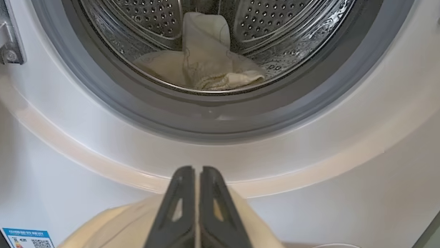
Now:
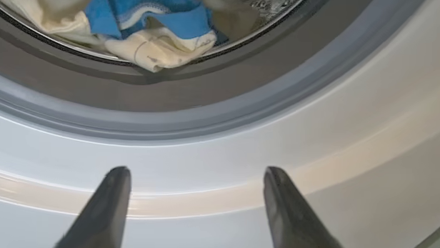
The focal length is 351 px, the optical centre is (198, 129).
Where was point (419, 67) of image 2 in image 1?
[393, 89]
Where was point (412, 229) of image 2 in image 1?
[415, 215]
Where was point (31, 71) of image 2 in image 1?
[148, 98]
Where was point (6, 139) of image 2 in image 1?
[129, 140]
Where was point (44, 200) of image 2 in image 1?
[147, 185]
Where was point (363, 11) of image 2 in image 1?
[351, 56]
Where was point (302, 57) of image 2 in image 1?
[317, 85]
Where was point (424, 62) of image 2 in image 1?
[395, 85]
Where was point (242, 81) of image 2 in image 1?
[280, 102]
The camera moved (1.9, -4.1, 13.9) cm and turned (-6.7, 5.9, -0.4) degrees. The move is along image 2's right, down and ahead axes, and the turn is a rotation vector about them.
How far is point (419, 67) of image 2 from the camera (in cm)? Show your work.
In image 1: (393, 89)
Lens distortion: small
Corrected for the turn = (393, 89) rotated by (6.7, -5.9, 0.4) degrees = (352, 51)
Shift in x = 352 - 419 = -67 px
Pixels from centre = 352 - 198 = 154 px
Depth = (focal length × move right - pixels from centre × move ahead) / shift = (351 × 1.9 - 154 × 13.9) / (-67) = (666.9 - 2140.6) / (-67) = -1473.7 / (-67) = 22.0 cm
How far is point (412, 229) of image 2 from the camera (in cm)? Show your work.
In image 1: (415, 215)
Lens distortion: small
Corrected for the turn = (415, 215) rotated by (6.7, -5.9, 0.4) degrees = (364, 170)
Shift in y = 170 - 229 = -59 px
Pixels from centre = 170 - 129 = 41 px
Depth = (focal length × move down - pixels from centre × move ahead) / shift = (351 × (-4.1) - 41 × 13.9) / (-59) = (-1439.1 - 569.9) / (-59) = -2009 / (-59) = 34.1 cm
